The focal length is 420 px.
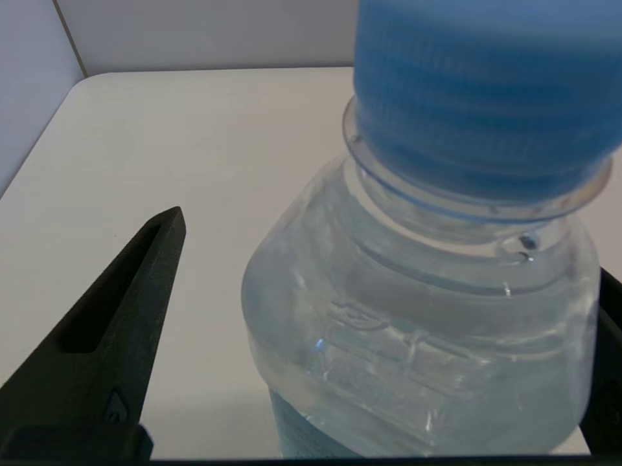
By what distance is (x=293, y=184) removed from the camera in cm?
28.0

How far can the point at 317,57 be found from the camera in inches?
15.32

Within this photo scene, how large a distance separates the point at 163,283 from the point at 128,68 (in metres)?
0.352

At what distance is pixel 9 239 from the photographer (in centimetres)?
24.6

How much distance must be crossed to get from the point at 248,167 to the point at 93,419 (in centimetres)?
23.8

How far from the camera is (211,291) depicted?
0.221 meters

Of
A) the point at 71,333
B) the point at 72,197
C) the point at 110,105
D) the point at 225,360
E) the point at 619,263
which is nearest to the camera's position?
the point at 71,333

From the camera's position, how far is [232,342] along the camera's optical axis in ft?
0.659

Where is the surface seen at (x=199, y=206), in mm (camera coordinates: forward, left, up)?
(266, 70, 17)

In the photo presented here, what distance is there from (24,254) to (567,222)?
324mm

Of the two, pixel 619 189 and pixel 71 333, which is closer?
pixel 71 333

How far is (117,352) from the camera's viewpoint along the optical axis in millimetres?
77

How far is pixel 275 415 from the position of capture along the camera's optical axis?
0.174 meters

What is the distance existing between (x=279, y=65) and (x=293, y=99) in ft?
0.194

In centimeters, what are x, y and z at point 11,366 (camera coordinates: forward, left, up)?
(19.3, 13.9, -6.2)

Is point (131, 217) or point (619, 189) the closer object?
point (131, 217)

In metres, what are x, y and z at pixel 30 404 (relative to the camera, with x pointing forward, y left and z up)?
(0.064, 0.043, -0.026)

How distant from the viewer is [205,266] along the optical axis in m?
0.233

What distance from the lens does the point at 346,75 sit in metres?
0.384

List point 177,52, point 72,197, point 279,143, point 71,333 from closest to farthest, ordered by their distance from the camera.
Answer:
point 71,333 → point 72,197 → point 279,143 → point 177,52

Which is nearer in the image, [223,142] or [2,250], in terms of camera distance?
[2,250]

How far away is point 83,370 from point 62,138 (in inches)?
11.85

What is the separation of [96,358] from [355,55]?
1.204 feet
